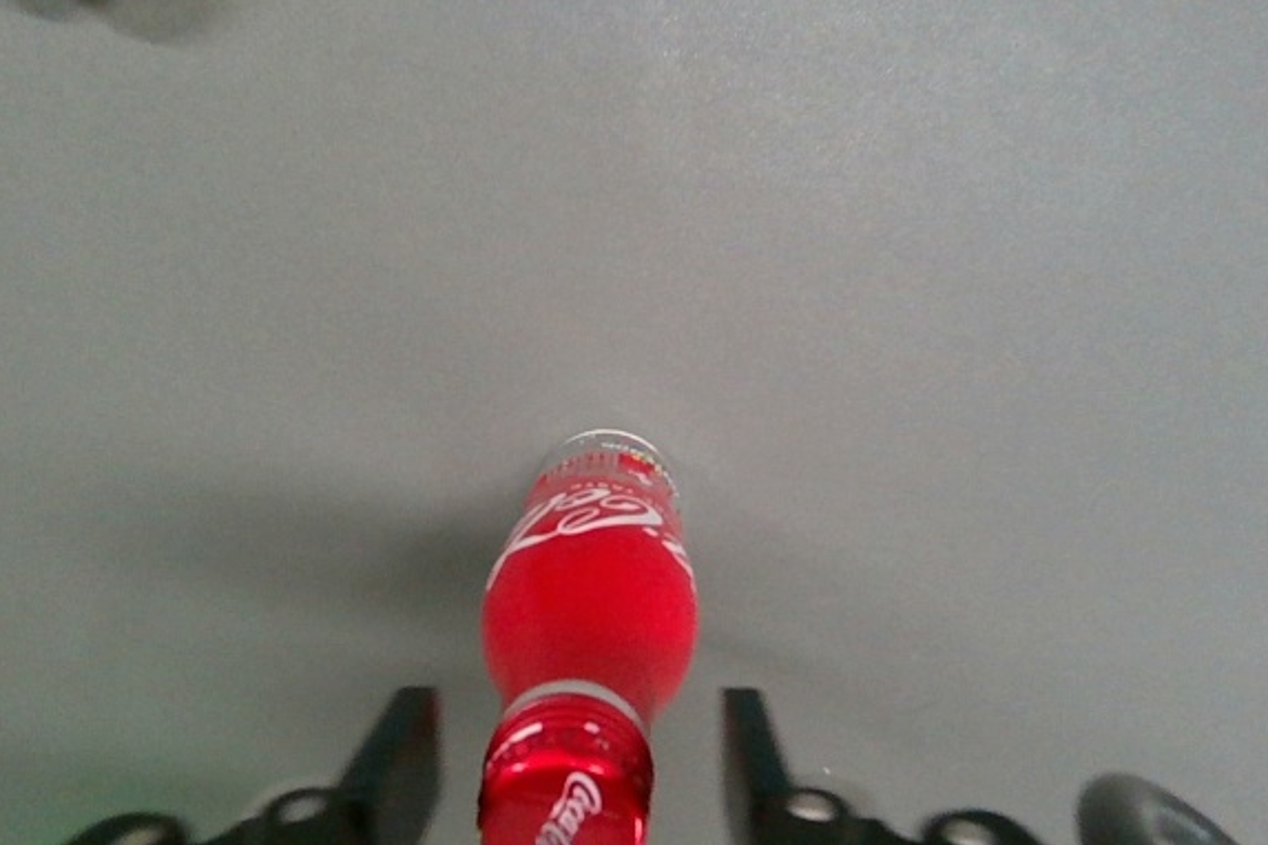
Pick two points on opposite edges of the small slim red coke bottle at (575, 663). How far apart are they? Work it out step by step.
Real size ~ 4.1 cm
Edge pixels: (486, 661), (688, 666)
Apparent size = sqrt((688 - 486)**2 + (666 - 661)**2) = 202 px
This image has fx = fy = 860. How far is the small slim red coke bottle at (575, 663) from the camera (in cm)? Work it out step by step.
Distance from the camera = focal length * real size / apparent size = 860 * 4.1 / 202 = 17.5 cm
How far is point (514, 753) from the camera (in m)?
0.123
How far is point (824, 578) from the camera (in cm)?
31.3
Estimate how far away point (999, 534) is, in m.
0.310
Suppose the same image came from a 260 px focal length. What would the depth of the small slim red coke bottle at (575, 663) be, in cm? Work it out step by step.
Distance from the camera = focal length * real size / apparent size = 260 * 4.1 / 202 = 5.3 cm
